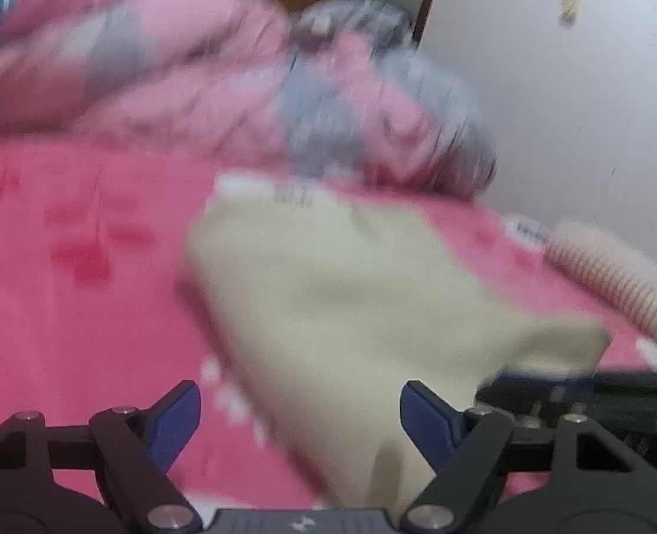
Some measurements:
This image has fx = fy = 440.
In this photo, of the surface at (578, 343) and the surface at (625, 133), the one closer to the camera is the surface at (578, 343).
The surface at (545, 347) has a depth from the camera of 10.6 in.
Relative to the camera, the surface at (273, 301) sits at a depth of 9.6 in.
The surface at (164, 203) sits 18.3 in from the camera.
For the surface at (648, 131) versus the surface at (379, 55), closer to the camera is the surface at (379, 55).
Going straight from the surface at (578, 343) to the surface at (648, 131) covers 60.1 in.
